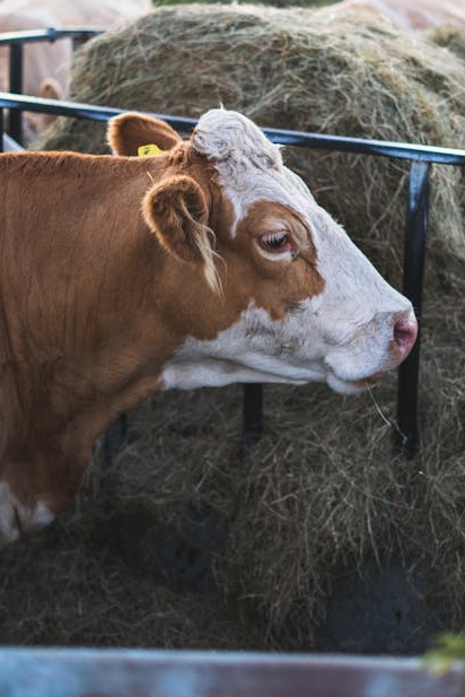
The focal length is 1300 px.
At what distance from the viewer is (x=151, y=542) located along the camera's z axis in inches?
163

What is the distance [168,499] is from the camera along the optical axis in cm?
410

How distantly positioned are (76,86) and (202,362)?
2226 millimetres

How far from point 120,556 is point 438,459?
41.9 inches

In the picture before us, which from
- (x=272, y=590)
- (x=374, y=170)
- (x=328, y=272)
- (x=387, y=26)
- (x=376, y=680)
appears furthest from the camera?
(x=387, y=26)

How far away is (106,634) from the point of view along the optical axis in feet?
12.8

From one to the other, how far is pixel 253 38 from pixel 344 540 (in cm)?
201

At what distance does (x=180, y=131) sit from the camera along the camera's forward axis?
4398 mm

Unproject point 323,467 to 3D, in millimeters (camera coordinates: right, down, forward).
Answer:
(273, 355, 3904)

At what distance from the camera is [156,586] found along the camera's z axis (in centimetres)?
405

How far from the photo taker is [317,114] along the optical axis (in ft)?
14.8

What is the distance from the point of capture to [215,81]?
15.4 ft

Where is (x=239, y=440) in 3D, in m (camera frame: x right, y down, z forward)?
(0.02, 0.29, 4.15)

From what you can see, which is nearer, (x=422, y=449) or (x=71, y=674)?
(x=71, y=674)

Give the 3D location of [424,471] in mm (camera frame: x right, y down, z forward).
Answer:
(572, 365, 3851)

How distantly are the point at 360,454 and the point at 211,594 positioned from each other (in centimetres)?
63

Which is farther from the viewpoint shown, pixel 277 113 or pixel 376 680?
pixel 277 113

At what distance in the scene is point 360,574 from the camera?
3760 millimetres

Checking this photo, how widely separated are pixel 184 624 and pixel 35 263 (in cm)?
132

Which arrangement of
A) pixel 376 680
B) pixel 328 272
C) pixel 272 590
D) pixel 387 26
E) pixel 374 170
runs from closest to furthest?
1. pixel 376 680
2. pixel 328 272
3. pixel 272 590
4. pixel 374 170
5. pixel 387 26

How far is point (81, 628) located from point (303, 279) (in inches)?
57.4

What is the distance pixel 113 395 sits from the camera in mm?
3304
